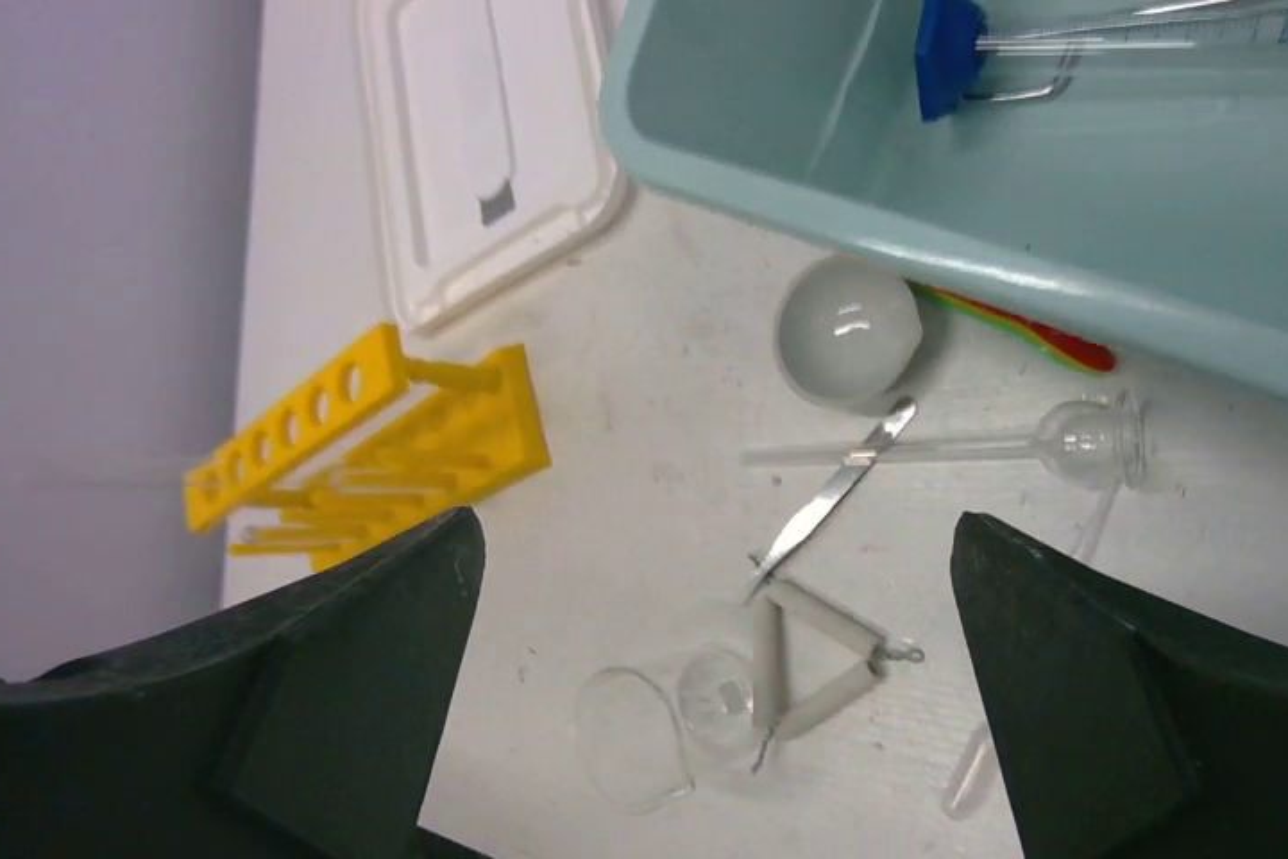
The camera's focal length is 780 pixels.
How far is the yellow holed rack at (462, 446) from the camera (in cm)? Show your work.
Actual size: about 23.2 cm
Opposite edges: (187, 521), (527, 367)
Size in pixels = sqrt((527 - 187)^2 + (521 - 367)^2) = 373 px
Distance from the camera = focal length * actual size / size in pixels = 780 * 23.2 / 373 = 48.5 cm
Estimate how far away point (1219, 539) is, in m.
0.265
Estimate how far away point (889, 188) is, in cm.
34.3
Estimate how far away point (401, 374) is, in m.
0.388
